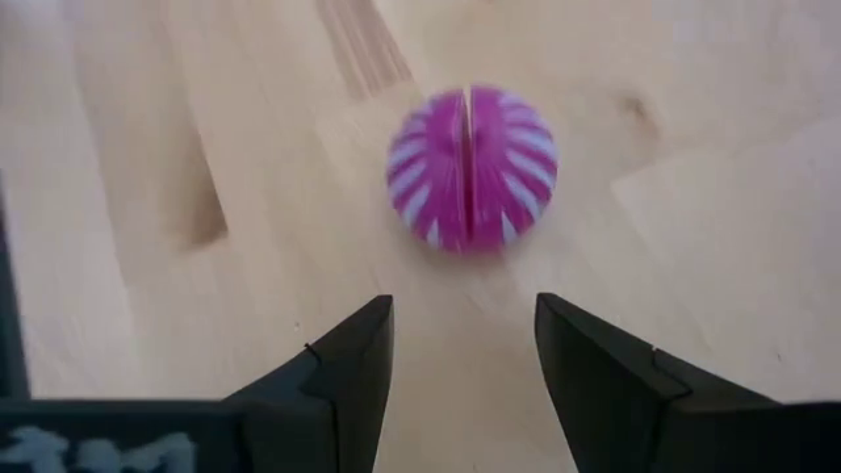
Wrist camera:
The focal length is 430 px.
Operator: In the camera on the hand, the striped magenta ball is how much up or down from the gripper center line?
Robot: Up 0.030 m
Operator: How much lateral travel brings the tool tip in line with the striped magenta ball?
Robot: Right 0.003 m
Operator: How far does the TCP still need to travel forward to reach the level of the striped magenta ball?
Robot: Around 0.024 m
